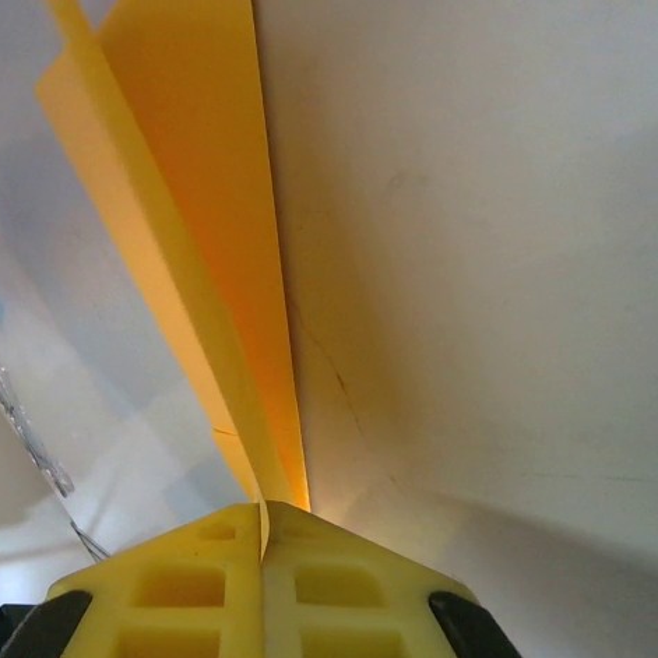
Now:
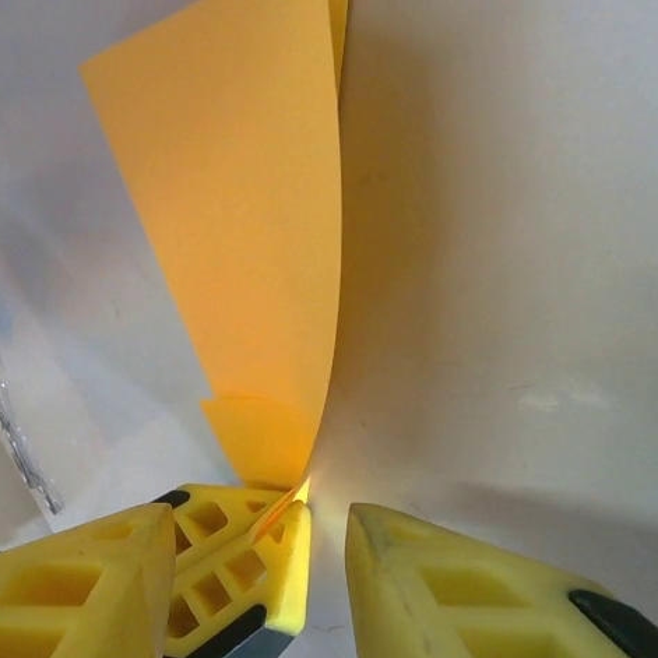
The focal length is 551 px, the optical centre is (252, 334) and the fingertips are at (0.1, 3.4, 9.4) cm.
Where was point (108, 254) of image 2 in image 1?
[81, 247]
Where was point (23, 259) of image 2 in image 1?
out of view
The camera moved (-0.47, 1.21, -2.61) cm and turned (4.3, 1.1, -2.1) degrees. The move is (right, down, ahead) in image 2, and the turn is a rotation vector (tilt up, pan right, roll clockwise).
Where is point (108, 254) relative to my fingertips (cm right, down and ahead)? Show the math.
Match in image 1: (81, 247)
Lens distortion: small
With the camera's turn undone = (81, 247) rotated by (-4.3, -1.1, 2.1) degrees = (74, 282)
Shift in x = 74 − 108 = -34 px
Pixels from centre = 74 − 252 = -178 px
Depth = (focal length × move right − pixels from centre × move ahead) ÷ shift = (551 × (-0.47) − (-178) × (-2.61)) ÷ (-34) = (-258.97 − 464.58) ÷ (-34) = -723.55 ÷ (-34) = 21.3 cm
Right of the camera = (x − centre x) × depth ÷ focal length = (108 − 252) × 21.3 ÷ 551 = -5.6 cm
Down from the camera = (y − centre y) × depth ÷ focal length = (254 − 334) × 21.3 ÷ 551 = -3.1 cm
From the fingertips = (right, down, depth) − fingertips = (-5.6, -3.1, 21.3) − (0.1, 3.4, 9.4) = (-5.7, -6.5, 11.9) cm
Would closing now pinch that exact spot? no
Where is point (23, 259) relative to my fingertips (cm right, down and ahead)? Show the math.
Match in image 1: out of view, so can't triangulate
Depth by eye ≈ 29.3 cm
Right of the camera = (x − centre x) × depth ÷ focal length = (23 − 252) × 29.3 ÷ 551 = -12.2 cm
Down from the camera = (y − centre y) × depth ÷ focal length = (259 − 334) × 29.3 ÷ 551 = -4.0 cm
From the fingertips = (right, down, depth) − fingertips = (-12.2, -4.0, 29.3) − (0.1, 3.4, 9.4) = (-12.3, -7.4, 19.9) cm
Would closing now pinch that exact spot? no
